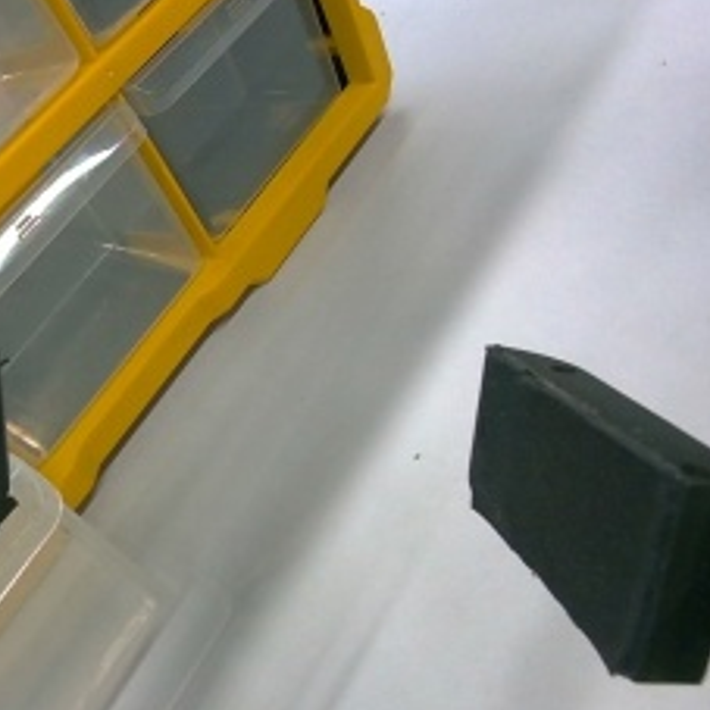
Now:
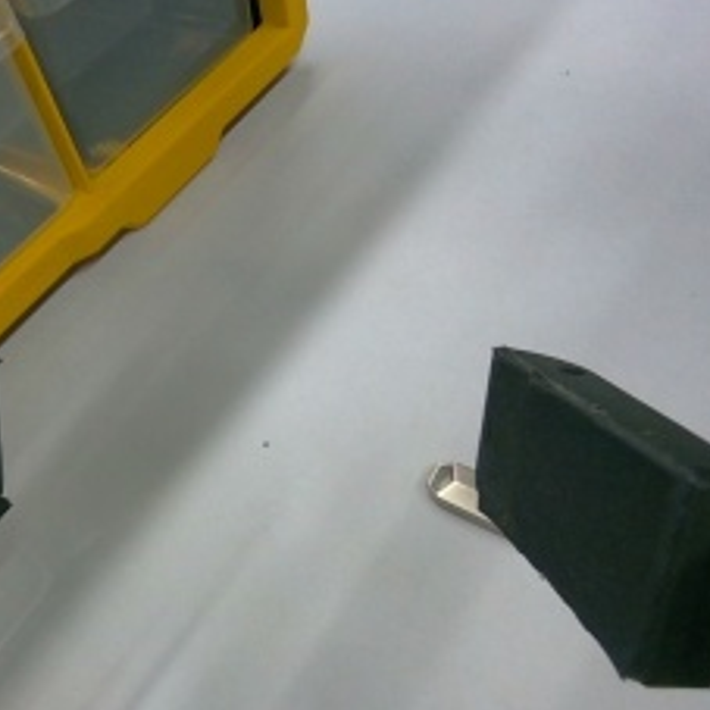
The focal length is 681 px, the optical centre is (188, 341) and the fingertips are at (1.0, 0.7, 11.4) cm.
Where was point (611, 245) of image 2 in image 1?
out of view
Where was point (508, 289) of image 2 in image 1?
[640, 276]
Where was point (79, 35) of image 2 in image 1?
[189, 125]
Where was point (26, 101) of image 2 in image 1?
[153, 187]
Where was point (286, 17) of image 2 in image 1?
[370, 73]
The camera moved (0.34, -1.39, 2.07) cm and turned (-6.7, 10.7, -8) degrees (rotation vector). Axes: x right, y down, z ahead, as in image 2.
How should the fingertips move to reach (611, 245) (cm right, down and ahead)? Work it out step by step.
In image 1: out of view, so can't triangulate
Estimated depth ≈ 21.8 cm
Right of the camera ≈ 13.7 cm
Down from the camera ≈ -3.1 cm
Offset = (right, down, depth) - fingertips = (13.7, -3.1, 21.8) - (1.0, 0.7, 11.4) = (12.7, -3.8, 10.4) cm
Would the fingertips close on that exact spot? no
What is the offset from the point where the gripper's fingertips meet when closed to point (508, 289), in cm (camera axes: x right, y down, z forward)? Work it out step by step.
In image 1: (640, 276)
Lens distortion: small
Corrected for the turn = (640, 276) rotated by (6.7, -10.7, 8) degrees = (489, 255)
Parallax in y = 255 - 289 = -34 px
Pixels from centre = 255 - 341 = -86 px
Depth = (focal length · move down - pixels from centre · move ahead) / parallax = (681 · (-1.39) - (-86) · 2.07) / (-34) = (-946.59 - (-178.02)) / (-34) = -768.57 / (-34) = 22.6 cm
Right of the camera = (x - centre x) · depth / focal length = (508 - 188) · 22.6 / 681 = 10.6 cm
Down from the camera = (y - centre y) · depth / focal length = (289 - 341) · 22.6 / 681 = -1.7 cm
Offset = (right, down, depth) - fingertips = (10.6, -1.7, 22.6) - (1.0, 0.7, 11.4) = (9.6, -2.4, 11.2) cm
Would the fingertips close on that exact spot? no
